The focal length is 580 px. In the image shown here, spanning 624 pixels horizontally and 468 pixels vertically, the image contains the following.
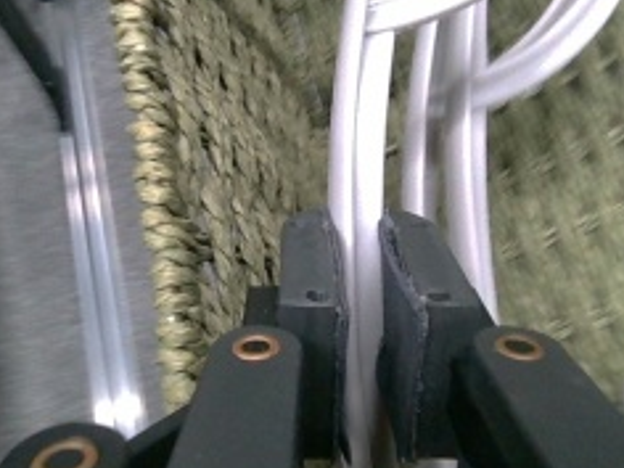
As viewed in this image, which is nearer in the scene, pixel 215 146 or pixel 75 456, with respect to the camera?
pixel 75 456

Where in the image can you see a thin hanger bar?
(366, 146)

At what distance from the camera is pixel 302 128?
0.202 m

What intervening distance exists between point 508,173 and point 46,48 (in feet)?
3.694

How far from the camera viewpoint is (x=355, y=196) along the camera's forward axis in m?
0.105

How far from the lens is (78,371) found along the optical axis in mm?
1001

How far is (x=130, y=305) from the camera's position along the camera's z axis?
1000 millimetres

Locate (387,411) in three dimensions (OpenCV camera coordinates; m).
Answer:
(0.012, 0.028, 0.091)

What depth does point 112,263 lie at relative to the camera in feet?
3.373

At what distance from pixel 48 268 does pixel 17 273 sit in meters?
0.079

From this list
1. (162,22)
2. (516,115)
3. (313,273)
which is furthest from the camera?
(516,115)

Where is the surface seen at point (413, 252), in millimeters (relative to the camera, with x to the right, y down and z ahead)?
(16, 3, 90)

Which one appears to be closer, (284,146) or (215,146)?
(215,146)

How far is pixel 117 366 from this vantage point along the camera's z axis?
0.989 meters

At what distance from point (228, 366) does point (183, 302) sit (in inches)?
1.13

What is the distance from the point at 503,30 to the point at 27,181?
1133mm

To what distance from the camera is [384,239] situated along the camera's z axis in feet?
0.316

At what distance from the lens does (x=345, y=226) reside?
10.2cm
